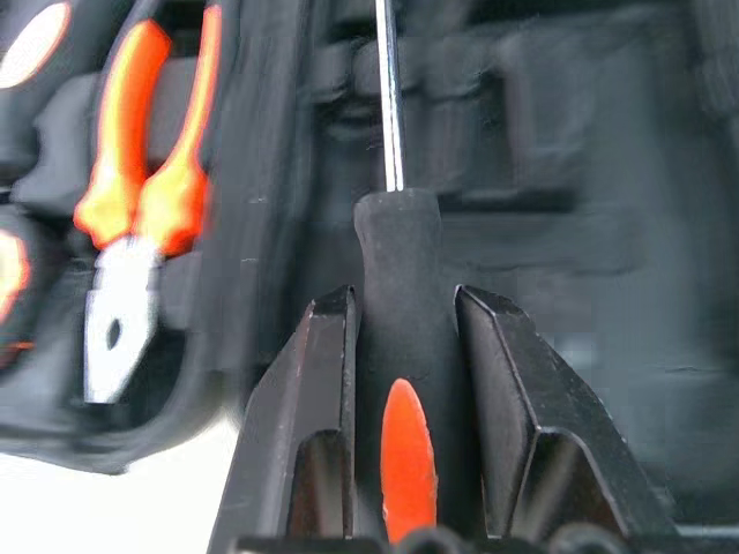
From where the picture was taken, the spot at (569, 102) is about 122mm away.
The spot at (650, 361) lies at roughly 112mm from the camera.
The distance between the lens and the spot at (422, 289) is 85mm.
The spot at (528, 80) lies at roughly 126mm from the camera.
